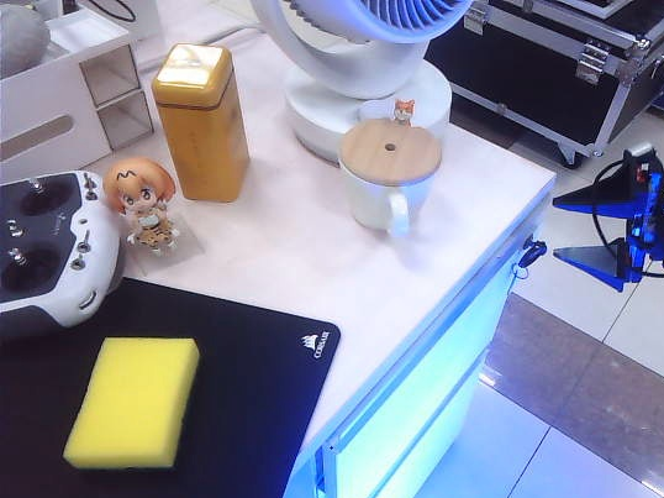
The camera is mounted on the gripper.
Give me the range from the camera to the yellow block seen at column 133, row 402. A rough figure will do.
I'd estimate 42 centimeters.
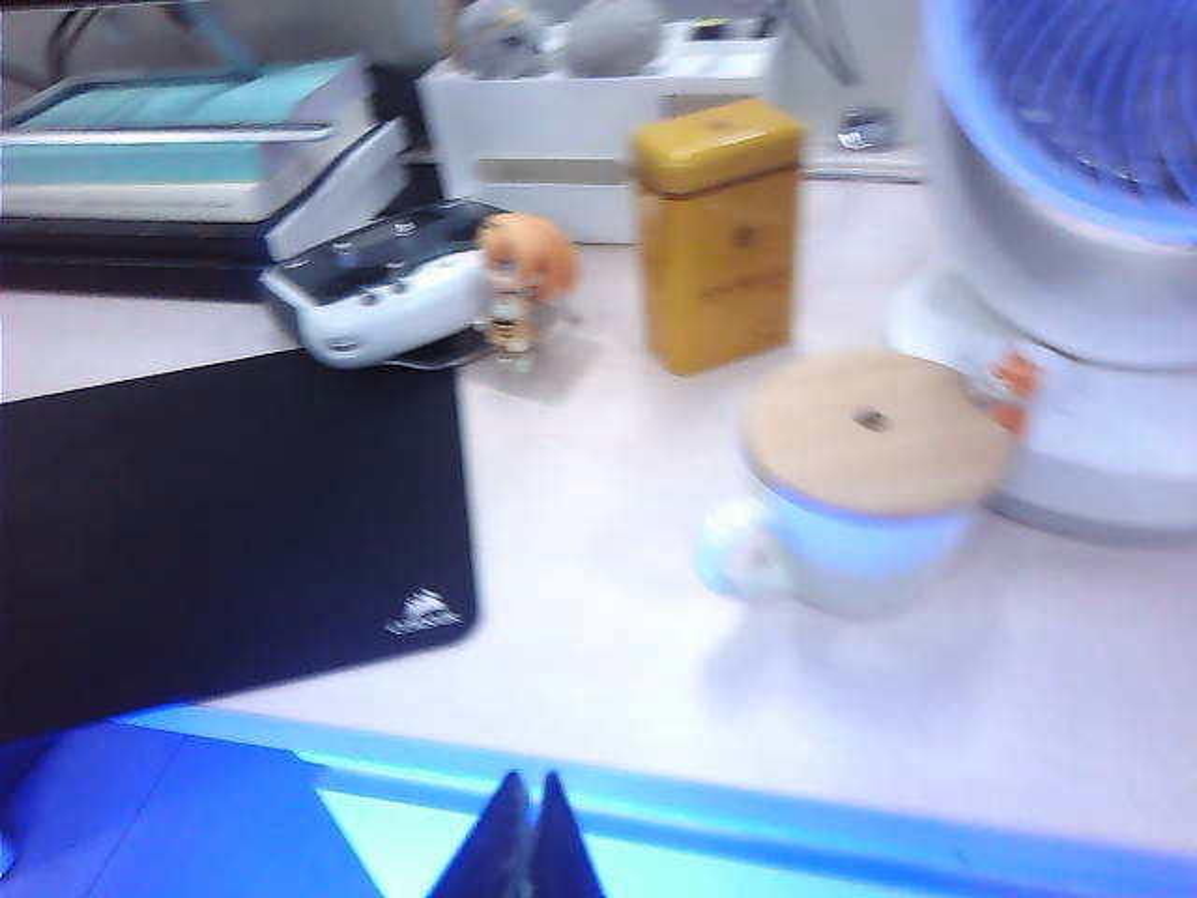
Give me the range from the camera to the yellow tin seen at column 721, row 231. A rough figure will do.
I'd estimate 46 centimeters.
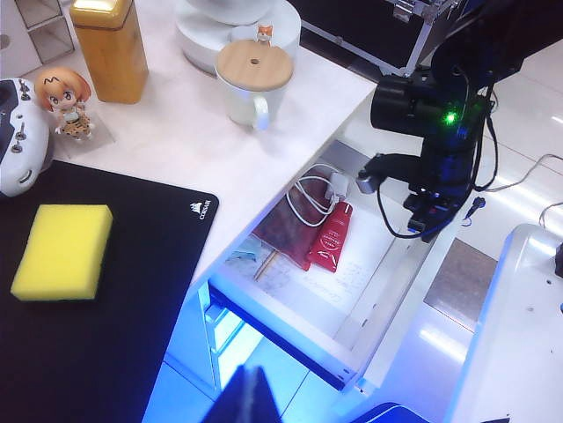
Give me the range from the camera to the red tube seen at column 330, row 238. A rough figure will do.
I'd estimate 66 centimeters.
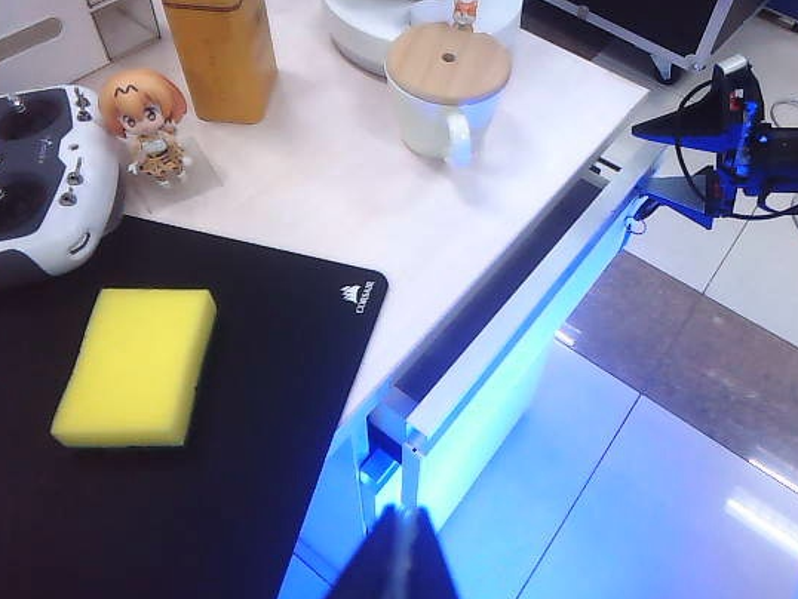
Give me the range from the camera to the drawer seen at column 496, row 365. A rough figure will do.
I'd estimate 50 centimeters.
